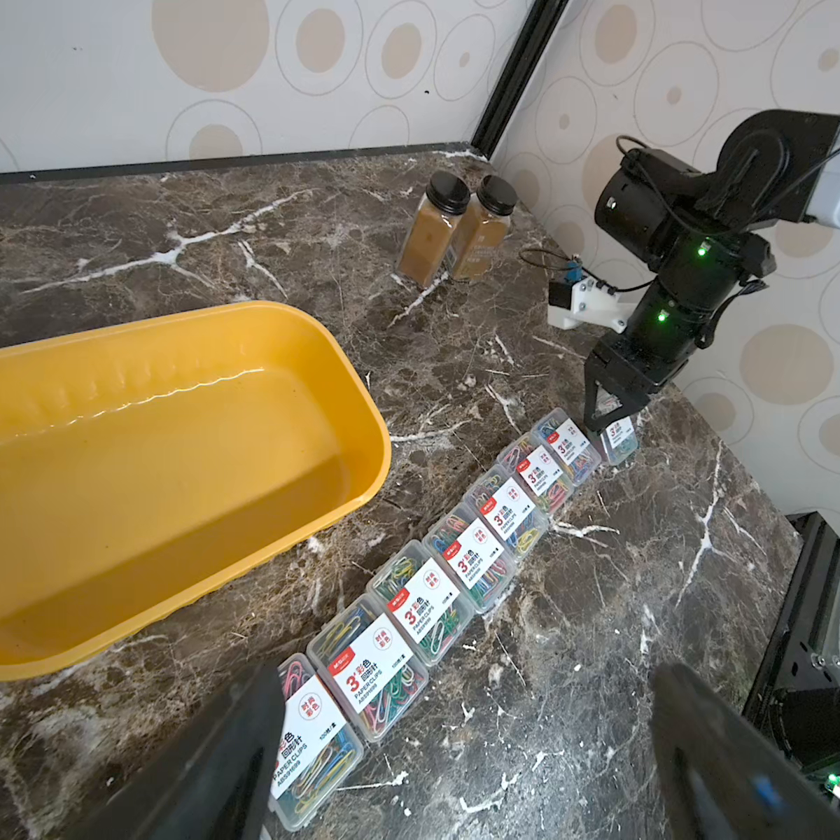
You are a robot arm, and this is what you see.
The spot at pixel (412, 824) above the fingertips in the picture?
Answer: no
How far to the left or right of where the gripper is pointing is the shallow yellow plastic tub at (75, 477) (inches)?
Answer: left: 9.6 in
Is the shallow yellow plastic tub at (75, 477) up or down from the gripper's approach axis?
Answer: down
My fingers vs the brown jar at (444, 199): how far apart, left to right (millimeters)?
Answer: left: 18 mm
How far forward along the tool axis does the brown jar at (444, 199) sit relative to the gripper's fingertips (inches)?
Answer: around 16.7 in
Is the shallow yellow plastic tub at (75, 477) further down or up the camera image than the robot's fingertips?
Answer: up
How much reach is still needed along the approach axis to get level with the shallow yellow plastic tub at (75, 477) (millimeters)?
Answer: around 186 mm
